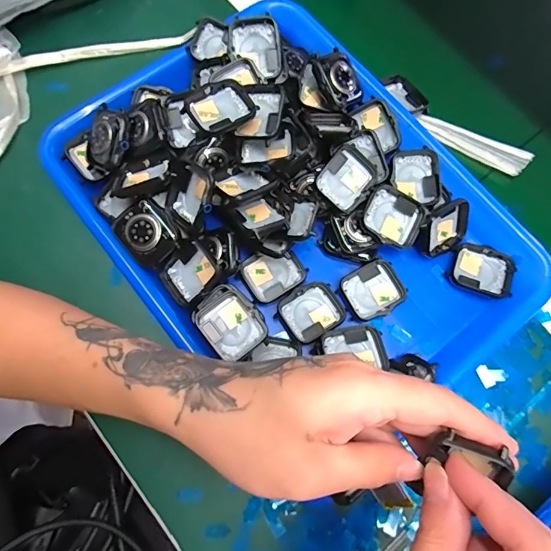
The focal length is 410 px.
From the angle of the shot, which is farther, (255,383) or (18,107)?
(18,107)

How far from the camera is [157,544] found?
1.055 ft

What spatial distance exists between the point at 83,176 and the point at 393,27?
7.866ft

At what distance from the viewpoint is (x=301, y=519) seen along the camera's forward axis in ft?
0.894

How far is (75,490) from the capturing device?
347 mm

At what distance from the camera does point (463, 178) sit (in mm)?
311

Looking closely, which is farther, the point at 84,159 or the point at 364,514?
the point at 84,159

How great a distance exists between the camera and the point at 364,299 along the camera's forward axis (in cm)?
30.5

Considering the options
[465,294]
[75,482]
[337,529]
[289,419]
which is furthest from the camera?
[75,482]

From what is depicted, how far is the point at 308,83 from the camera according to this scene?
1.086 ft

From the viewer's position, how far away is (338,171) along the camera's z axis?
0.303 metres

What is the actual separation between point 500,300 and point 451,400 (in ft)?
0.513

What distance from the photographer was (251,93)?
29.7 centimetres

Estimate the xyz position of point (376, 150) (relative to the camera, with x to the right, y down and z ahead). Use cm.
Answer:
(7.7, -9.6, 31.2)

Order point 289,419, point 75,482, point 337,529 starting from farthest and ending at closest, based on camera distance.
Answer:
1. point 75,482
2. point 337,529
3. point 289,419

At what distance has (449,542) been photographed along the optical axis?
16.8cm

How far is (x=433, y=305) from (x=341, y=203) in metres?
0.105

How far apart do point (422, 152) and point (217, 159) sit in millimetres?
155

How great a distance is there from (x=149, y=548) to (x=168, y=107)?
0.336 m

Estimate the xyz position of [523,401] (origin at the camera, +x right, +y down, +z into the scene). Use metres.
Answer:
(0.183, 0.093, 0.299)

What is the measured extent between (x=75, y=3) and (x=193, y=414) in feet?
1.256

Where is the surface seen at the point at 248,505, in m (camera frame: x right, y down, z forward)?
(-0.018, 0.155, 0.273)

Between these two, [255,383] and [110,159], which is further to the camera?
[110,159]
